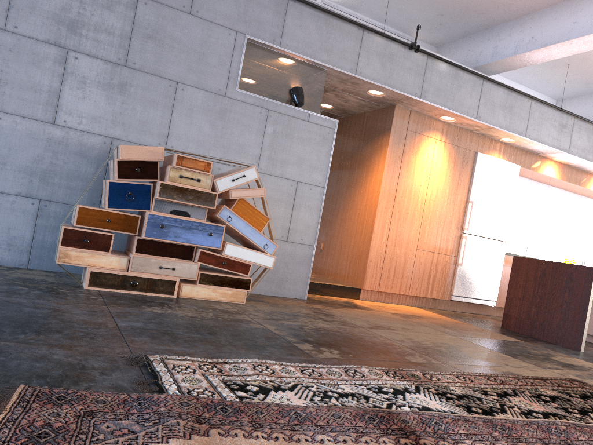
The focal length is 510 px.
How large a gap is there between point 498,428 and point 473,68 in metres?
6.00

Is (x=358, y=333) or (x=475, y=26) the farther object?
(x=475, y=26)

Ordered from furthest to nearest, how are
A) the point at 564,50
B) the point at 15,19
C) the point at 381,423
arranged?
1. the point at 564,50
2. the point at 15,19
3. the point at 381,423

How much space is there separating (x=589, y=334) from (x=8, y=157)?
278 inches

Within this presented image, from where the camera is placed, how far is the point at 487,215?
7.89 metres

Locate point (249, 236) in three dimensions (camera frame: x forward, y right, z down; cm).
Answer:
(485, -65, 3)

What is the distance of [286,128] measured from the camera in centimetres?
574

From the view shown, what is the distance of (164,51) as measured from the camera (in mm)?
5067

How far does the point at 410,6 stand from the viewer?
6775 millimetres

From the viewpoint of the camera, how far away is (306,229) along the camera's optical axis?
19.6ft

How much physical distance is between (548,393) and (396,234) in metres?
4.08

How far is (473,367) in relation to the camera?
3765mm

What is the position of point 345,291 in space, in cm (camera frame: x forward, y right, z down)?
(692, 37, 77)

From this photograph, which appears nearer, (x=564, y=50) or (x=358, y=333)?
(x=358, y=333)

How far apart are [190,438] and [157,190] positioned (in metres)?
3.08

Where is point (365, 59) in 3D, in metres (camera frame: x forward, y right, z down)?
(6.16, 0.57, -2.08)

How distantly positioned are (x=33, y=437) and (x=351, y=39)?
553 centimetres

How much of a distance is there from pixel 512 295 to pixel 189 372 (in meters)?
5.32

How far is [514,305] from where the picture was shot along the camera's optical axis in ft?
21.7

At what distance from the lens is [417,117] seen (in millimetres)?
7192

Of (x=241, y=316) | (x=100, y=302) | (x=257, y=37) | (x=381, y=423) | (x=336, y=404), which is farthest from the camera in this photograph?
(x=257, y=37)

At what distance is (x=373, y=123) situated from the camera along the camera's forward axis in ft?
24.3

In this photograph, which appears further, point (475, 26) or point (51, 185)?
point (475, 26)
